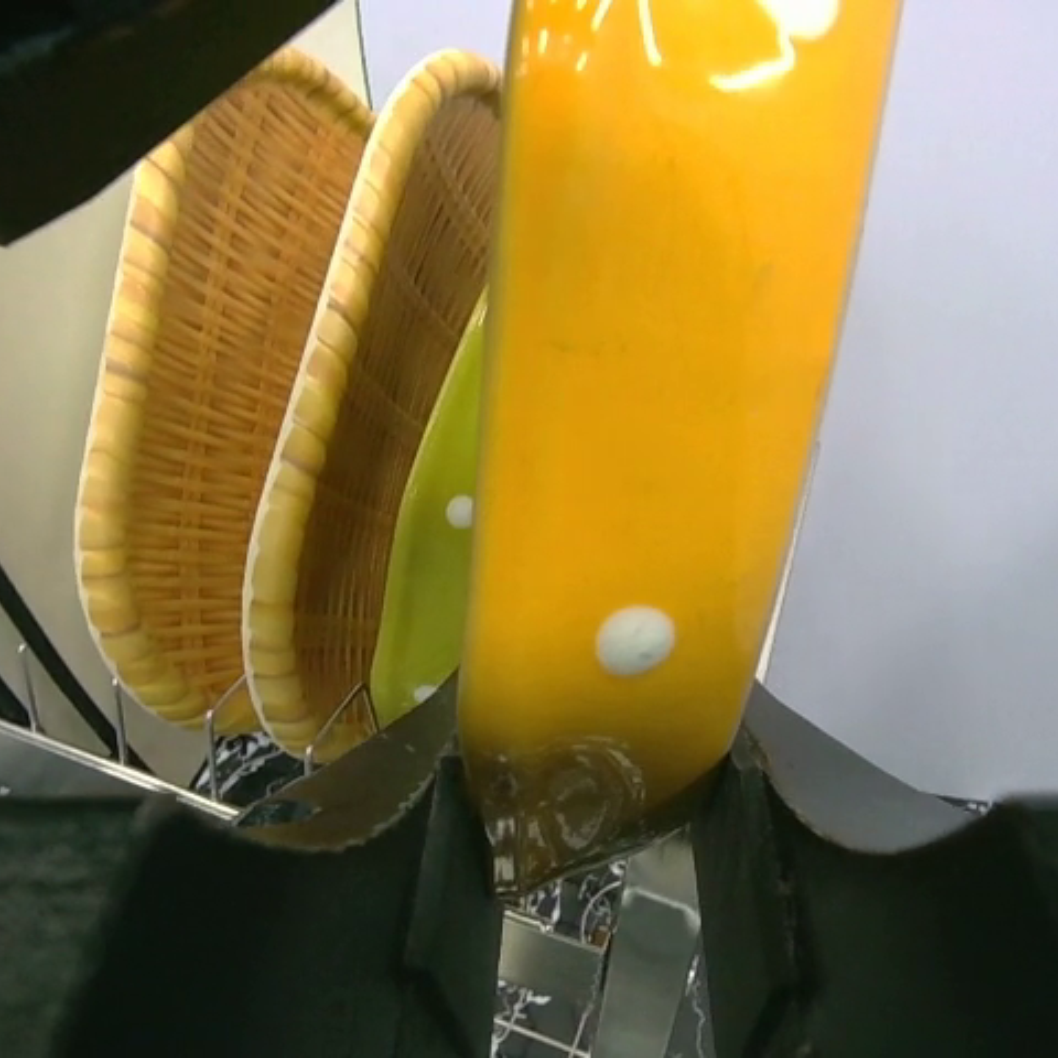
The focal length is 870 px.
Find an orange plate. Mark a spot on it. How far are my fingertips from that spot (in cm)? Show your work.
Where the fingertips would meet: pixel (597, 651), depth ≈ 14.9 cm
Orange plate: pixel (691, 137), depth ≈ 6.3 cm
Forward = object depth - fingertip depth = 6.3 - 14.9 = -8.6 cm
Right of the fingertips ≈ 0.8 cm
Down from the fingertips ≈ -4.9 cm
Straight-line distance = √(forward² + right² + down²) = √((-8.6)² + 0.8² + (-4.9)²) = 9.9 cm
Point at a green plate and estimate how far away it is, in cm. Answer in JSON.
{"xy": [430, 556], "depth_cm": 19.4}
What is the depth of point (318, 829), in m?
0.068
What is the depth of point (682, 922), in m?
0.194
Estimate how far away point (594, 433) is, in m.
0.073
